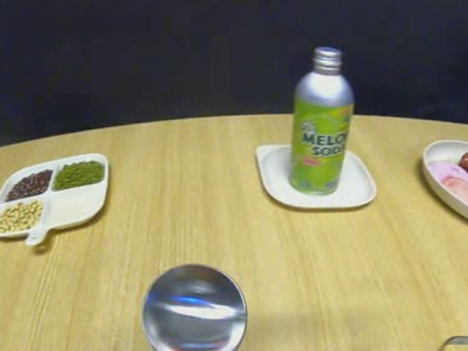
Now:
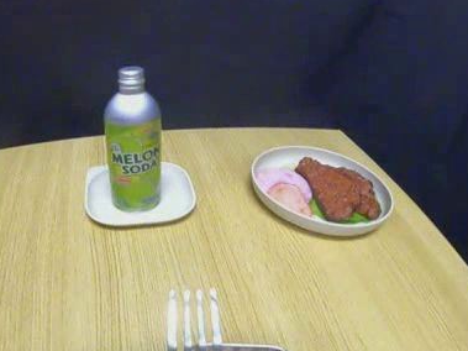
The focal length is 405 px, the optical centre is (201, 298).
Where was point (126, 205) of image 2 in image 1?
[307, 188]
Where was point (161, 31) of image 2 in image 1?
[311, 16]
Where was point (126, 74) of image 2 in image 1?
[323, 54]
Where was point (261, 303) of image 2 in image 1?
[451, 296]
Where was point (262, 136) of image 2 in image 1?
[417, 128]
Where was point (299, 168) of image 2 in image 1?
[463, 163]
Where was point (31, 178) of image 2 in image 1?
[193, 154]
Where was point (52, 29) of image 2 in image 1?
[201, 4]
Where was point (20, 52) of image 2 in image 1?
[167, 26]
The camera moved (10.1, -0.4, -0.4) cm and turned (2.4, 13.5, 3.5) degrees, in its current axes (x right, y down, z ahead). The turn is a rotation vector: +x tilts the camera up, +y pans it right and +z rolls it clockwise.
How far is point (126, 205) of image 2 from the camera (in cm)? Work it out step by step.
In image 1: (307, 188)
Lens distortion: too large to triangulate
Estimated depth ~ 48.0 cm
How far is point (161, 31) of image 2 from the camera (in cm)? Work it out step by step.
In image 1: (311, 16)
Lens distortion: too large to triangulate
Estimated depth ~ 54.1 cm
